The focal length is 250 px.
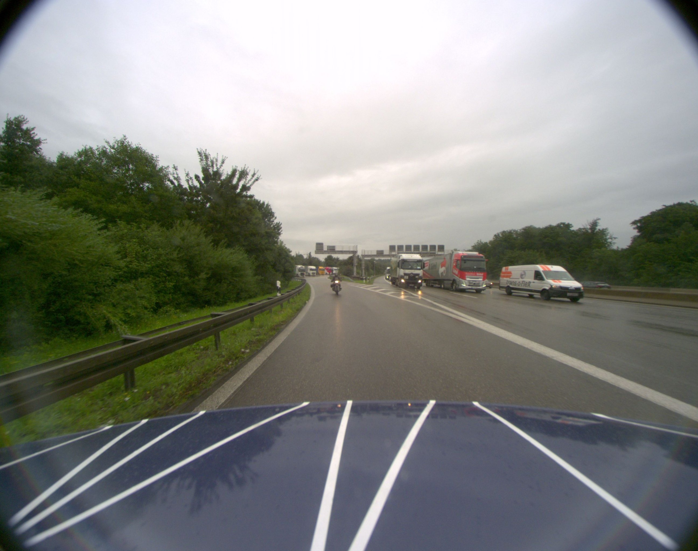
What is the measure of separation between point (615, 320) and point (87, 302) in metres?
17.6

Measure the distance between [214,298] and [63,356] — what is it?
873cm

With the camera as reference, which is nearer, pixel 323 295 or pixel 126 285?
pixel 126 285

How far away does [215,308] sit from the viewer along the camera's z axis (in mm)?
15237

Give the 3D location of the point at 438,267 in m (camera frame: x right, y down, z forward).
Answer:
(10.64, -1.36, 29.66)

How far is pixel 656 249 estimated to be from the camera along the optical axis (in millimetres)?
61829

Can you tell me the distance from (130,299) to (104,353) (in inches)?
97.2

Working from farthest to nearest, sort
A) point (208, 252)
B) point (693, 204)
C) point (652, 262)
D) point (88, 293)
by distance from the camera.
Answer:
point (693, 204) → point (652, 262) → point (208, 252) → point (88, 293)

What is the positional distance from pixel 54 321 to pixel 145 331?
1944 mm

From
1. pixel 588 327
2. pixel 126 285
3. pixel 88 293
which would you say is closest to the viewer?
pixel 88 293

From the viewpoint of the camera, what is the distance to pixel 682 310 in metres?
14.8

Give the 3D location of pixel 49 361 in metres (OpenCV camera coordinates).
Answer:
(-6.61, 1.84, 5.38)

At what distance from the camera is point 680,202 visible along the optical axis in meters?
75.2

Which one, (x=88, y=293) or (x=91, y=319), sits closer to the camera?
(x=91, y=319)

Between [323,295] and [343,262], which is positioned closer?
[323,295]

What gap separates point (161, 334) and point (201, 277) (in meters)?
7.54

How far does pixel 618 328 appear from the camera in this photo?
7.65m

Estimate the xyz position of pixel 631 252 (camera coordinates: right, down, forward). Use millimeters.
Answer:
(79601, -7366, 69446)

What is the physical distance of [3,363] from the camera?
5.33 meters

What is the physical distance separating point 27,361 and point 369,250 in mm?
56733

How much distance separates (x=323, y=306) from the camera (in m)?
13.4

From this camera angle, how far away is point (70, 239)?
6166mm

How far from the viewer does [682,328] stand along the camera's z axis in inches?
312
